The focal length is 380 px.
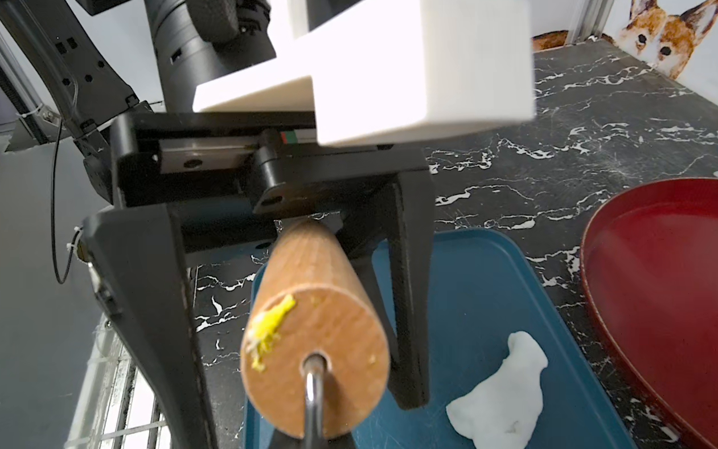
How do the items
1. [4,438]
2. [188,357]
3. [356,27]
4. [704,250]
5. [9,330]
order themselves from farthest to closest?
[704,250]
[9,330]
[4,438]
[188,357]
[356,27]

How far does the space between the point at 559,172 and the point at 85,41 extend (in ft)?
1.781

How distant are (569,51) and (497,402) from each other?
0.630m

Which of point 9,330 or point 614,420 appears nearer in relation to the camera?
point 614,420

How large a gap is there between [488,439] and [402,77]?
299mm

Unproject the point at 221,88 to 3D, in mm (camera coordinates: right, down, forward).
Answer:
(-39, -36, 103)

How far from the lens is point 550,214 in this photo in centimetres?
45.7

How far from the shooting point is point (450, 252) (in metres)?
0.420

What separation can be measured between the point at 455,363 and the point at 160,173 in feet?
0.979

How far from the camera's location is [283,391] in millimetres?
79

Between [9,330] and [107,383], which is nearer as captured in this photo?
[107,383]

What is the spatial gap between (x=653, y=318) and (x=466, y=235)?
16.5 cm

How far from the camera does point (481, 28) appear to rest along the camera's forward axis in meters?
0.066

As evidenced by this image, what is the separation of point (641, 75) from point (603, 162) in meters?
0.238

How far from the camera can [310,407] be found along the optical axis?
7.3 centimetres

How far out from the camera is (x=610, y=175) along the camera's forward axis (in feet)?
1.624

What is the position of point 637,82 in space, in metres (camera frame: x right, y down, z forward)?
(0.418, -0.203, 0.626)

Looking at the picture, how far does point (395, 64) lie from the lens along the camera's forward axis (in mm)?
62

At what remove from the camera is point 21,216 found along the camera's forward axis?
1.566ft

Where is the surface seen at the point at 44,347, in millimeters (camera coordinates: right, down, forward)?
(-314, 115, 353)

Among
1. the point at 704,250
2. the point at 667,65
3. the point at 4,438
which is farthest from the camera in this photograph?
the point at 667,65

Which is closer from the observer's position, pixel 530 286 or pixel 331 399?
pixel 331 399

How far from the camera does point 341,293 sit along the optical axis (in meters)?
0.078
